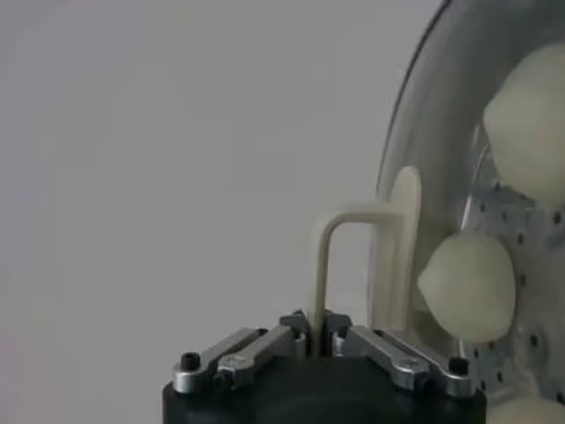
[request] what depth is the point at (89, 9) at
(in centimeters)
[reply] The depth is 46.1cm.
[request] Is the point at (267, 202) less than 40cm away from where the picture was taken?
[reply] No
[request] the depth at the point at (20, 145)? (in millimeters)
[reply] I'd say 478mm.
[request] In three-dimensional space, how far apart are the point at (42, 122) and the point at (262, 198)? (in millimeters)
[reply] Somewhere around 266mm.
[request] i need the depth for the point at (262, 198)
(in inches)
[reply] 19.6in from the camera.
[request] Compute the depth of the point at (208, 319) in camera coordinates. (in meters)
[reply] The depth is 0.518m.
